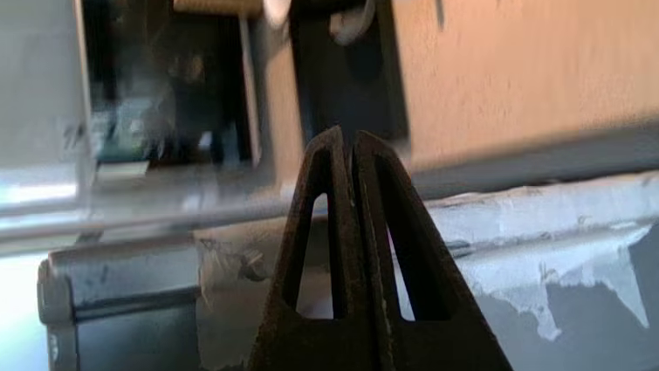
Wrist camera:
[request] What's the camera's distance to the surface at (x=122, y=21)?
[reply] Somewhere near 86.6 centimeters.
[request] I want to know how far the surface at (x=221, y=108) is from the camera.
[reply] It's roughly 95.0 centimeters from the lens.
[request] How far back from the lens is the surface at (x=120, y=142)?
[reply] Estimated at 87.8 centimeters.
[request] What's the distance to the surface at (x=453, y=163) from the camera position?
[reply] Around 51.4 centimeters.
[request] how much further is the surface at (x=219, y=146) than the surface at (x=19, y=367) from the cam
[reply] Depth difference is 38.4 centimeters.
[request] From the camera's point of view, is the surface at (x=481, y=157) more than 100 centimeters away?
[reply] no
